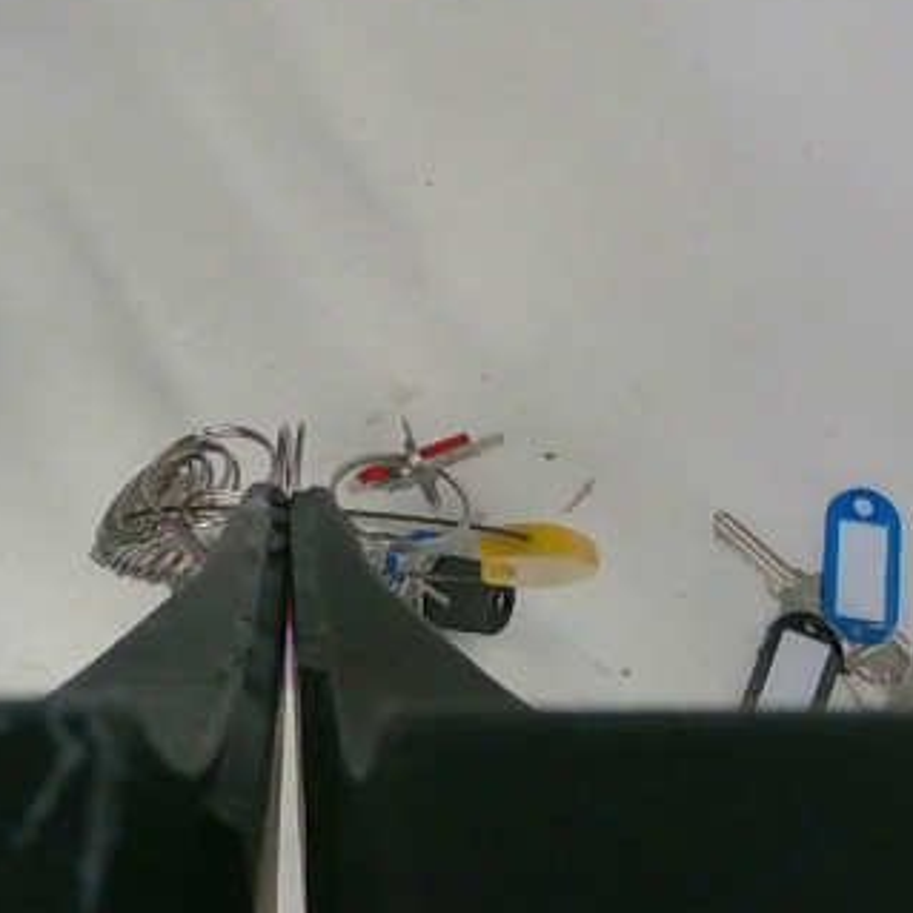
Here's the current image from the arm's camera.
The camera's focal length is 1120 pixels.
* **the blue-tagged key at (860, 582) grasp width (cm):** 2
* **length of the blue-tagged key at (860, 582) (cm):** 5
* **viewer distance to the blue-tagged key at (860, 582) (cm):** 34
* **straight-line distance the silver key at (797, 591) to the blue-tagged key at (860, 582) (cm):** 2
